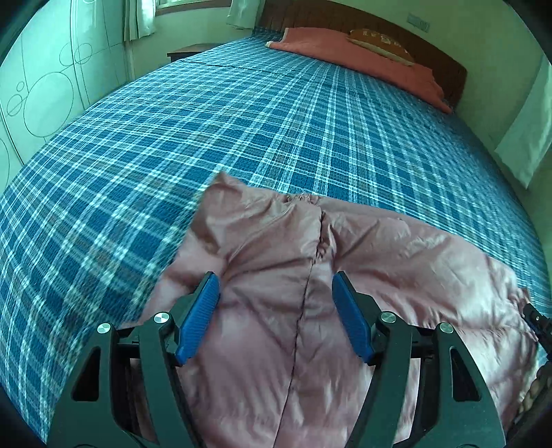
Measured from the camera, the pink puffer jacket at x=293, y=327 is 12.1 centimetres away.
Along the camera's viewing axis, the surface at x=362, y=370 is 10.7 centimetres out.
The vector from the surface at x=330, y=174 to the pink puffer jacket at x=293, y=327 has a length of 17.4 centimetres.
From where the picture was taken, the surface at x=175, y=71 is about 41.6 centimetres away.
